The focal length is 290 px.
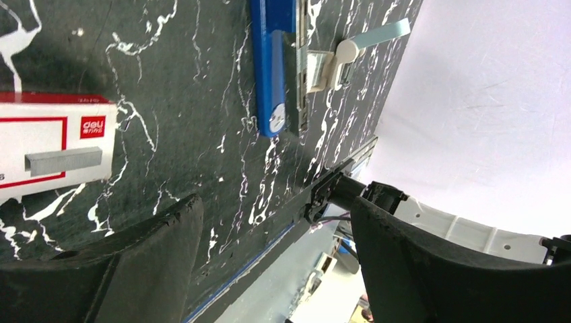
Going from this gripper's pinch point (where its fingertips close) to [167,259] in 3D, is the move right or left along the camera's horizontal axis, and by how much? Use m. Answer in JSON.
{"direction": "left", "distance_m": 0.037}

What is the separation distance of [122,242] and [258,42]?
16.8cm

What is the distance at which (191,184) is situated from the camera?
0.22m

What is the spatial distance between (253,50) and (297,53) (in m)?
0.03

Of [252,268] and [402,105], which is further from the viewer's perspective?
[402,105]

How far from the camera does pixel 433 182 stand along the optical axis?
2.469 ft

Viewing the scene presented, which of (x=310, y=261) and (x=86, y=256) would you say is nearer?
(x=86, y=256)

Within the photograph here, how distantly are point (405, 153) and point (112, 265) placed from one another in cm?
79.8

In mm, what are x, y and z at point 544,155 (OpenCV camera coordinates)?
(565, -20, 614)

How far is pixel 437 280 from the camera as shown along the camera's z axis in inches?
2.57

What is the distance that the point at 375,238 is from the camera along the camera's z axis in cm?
10.8

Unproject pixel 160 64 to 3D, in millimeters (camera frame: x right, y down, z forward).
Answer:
(-64, -53, 155)

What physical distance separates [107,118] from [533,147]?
794 mm

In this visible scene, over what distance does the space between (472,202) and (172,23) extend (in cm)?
79.6

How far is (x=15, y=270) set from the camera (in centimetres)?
4.3

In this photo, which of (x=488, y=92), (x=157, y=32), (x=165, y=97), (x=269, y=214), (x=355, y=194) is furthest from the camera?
(x=488, y=92)

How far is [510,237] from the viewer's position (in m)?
0.38

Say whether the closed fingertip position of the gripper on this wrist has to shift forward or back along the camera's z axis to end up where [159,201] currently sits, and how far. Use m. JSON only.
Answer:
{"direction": "forward", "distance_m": 0.048}

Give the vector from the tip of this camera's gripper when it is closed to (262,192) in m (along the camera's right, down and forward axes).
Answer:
(-0.018, 0.014, 0.180)

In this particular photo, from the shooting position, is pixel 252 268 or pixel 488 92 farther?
pixel 488 92

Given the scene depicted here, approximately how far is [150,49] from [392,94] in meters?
0.70

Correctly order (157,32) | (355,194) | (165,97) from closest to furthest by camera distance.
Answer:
1. (157,32)
2. (165,97)
3. (355,194)

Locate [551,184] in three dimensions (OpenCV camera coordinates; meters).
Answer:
(0.588, 0.044, 0.622)

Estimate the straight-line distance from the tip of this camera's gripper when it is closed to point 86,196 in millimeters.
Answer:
98

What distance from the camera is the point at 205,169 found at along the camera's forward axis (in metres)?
0.23

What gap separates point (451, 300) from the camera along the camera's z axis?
6.1 centimetres

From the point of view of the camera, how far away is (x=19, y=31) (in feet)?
0.34
